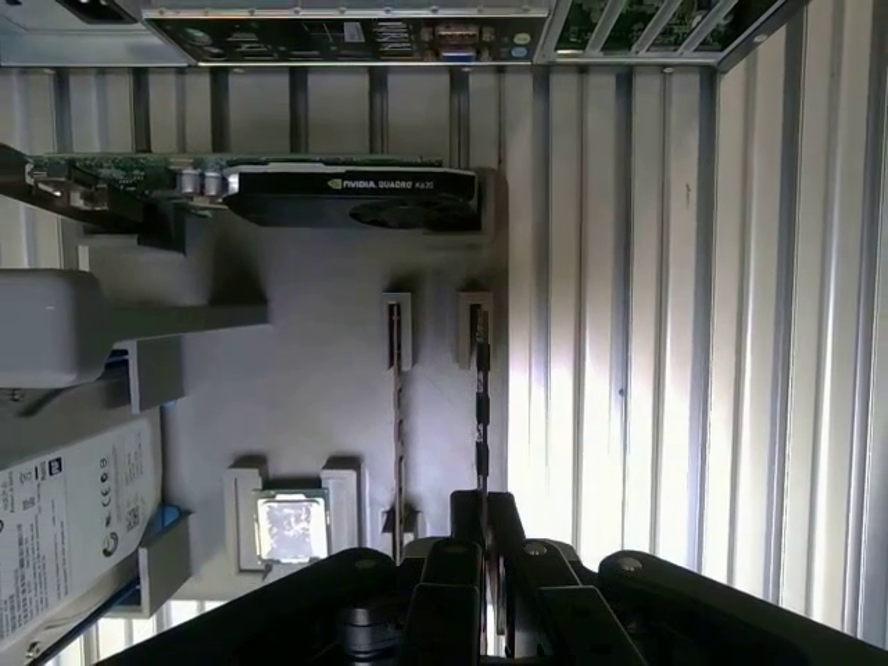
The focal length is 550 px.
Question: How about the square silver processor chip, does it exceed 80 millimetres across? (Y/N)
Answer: N

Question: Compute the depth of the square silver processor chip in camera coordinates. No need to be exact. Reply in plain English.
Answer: The depth is 260 millimetres.

